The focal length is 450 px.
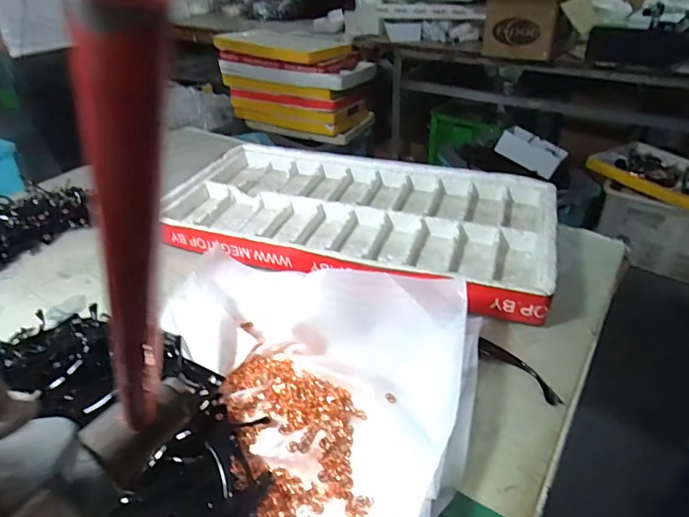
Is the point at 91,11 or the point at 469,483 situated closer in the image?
the point at 469,483

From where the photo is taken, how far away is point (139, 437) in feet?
0.604

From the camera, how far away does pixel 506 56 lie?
80.46 inches

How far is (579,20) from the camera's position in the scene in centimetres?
207.0

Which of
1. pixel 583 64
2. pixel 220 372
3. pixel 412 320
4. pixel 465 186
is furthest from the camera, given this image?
pixel 583 64

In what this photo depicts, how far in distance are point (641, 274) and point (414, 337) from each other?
7.470 ft

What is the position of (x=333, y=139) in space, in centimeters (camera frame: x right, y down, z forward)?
(-6.3, -70.8, 264.1)

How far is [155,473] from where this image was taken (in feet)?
1.419

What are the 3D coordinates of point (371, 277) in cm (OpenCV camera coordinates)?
(3.7, 2.6, 60.8)

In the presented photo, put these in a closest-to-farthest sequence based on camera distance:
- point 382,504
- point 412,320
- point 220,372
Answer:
point 382,504 < point 220,372 < point 412,320

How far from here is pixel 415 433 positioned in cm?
47.5

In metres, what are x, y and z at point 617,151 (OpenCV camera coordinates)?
(1.386, -0.544, 2.265)

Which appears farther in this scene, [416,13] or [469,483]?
[416,13]

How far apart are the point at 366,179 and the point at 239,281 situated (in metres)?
0.419

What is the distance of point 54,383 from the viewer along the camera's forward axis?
0.465 metres

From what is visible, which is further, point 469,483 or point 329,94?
point 329,94

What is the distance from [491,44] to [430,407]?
202.4cm

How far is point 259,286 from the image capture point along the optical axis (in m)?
0.696

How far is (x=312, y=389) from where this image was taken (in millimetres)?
525

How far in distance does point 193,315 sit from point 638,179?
227.1 cm

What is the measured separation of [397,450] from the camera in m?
0.468

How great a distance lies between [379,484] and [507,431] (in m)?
0.177

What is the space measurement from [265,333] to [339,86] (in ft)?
6.758
